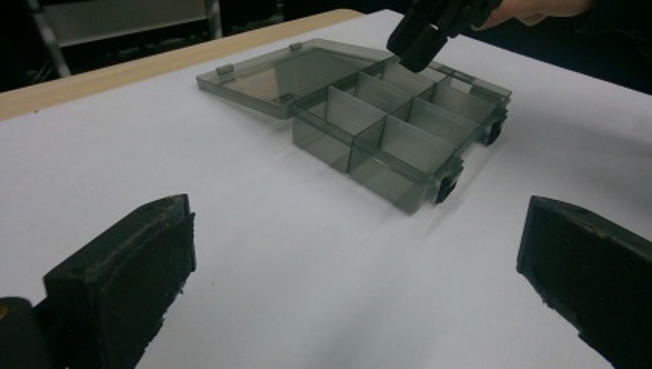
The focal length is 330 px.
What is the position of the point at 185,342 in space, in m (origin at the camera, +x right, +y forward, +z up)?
(-0.073, 0.173, -0.082)

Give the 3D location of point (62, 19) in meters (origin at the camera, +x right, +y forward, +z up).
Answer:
(-1.053, 1.322, 0.661)

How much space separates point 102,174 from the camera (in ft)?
0.822

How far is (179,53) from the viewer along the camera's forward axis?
46.4 centimetres

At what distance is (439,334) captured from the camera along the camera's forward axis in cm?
19.0

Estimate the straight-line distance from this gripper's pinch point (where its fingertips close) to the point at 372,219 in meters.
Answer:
0.138

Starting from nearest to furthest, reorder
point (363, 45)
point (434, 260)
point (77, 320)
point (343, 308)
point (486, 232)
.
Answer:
1. point (77, 320)
2. point (343, 308)
3. point (434, 260)
4. point (486, 232)
5. point (363, 45)

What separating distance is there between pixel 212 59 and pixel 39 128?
0.750ft

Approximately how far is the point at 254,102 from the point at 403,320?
0.231 metres

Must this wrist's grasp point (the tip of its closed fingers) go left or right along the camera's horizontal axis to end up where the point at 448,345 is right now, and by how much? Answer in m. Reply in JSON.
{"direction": "right", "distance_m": 0.059}

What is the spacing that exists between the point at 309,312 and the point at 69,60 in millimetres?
1780

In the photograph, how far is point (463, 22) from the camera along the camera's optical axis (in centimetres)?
26.3

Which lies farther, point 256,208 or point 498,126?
point 498,126

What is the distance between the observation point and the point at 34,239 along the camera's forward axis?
0.206 m

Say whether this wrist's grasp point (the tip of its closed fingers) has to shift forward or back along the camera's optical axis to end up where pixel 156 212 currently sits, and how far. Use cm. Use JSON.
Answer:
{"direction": "back", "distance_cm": 4.2}

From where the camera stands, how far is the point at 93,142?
0.904ft

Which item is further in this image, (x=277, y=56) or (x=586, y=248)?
(x=277, y=56)

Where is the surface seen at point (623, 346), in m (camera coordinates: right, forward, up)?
(0.056, 0.063, -0.031)

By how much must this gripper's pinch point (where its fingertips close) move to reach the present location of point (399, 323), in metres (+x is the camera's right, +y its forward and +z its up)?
(0.032, 0.079, -0.073)

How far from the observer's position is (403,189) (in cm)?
24.8

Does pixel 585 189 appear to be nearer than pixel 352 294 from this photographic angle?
No

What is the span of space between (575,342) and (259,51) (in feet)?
1.452

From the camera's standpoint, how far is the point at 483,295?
0.694 ft

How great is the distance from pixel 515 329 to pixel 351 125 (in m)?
0.200

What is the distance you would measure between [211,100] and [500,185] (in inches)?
11.37

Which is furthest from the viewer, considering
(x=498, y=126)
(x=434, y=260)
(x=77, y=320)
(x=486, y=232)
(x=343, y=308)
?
(x=498, y=126)

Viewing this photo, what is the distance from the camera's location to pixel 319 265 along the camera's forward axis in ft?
0.705
